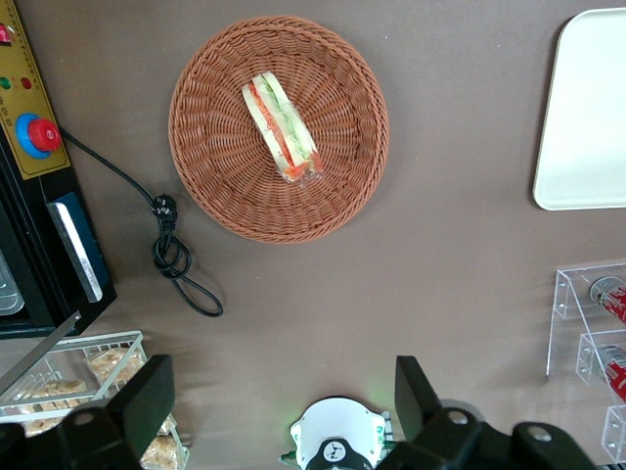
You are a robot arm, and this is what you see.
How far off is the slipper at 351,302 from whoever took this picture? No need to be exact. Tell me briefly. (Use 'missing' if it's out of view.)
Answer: missing
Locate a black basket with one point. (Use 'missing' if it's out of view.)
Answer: missing
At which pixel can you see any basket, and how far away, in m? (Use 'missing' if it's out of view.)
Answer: 210,158, 0.55 m
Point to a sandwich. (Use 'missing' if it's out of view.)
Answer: 282,142
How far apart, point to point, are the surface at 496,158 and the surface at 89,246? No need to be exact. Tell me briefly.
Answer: ~0.62 m
